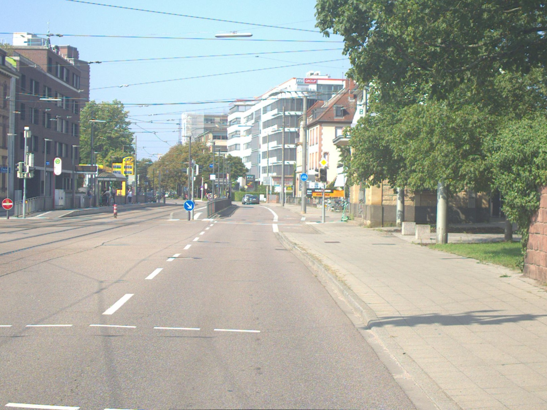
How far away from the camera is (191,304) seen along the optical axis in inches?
626

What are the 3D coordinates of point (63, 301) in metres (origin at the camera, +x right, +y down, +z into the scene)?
(-2.87, 1.32, 15.97)

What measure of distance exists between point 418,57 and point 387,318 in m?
11.5

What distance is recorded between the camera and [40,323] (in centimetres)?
1299

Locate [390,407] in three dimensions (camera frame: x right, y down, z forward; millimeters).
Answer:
(854, 1473, 8589)

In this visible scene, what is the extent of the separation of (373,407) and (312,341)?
3.75m

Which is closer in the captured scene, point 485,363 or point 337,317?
point 485,363

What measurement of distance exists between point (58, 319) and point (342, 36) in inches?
551

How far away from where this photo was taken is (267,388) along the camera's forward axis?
30.1 ft

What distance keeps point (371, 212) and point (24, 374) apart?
175 ft

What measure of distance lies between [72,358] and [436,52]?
16626 millimetres

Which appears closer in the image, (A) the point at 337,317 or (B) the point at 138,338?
(B) the point at 138,338

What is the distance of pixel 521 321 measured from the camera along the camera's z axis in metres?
13.7

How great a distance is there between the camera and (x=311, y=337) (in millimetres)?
12535

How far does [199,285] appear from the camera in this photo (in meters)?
19.0

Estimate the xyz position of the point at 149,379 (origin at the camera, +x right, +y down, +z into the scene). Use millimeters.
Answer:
(-995, 1387, 9359)

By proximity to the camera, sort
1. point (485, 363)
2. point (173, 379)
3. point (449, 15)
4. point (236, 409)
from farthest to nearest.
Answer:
point (449, 15) > point (485, 363) > point (173, 379) > point (236, 409)

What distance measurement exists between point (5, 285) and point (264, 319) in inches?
244

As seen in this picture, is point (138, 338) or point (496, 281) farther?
point (496, 281)

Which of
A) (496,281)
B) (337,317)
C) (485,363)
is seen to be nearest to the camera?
(485,363)

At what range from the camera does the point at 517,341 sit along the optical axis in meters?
12.3

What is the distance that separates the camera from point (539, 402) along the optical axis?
8.65 meters

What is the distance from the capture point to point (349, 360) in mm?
10881
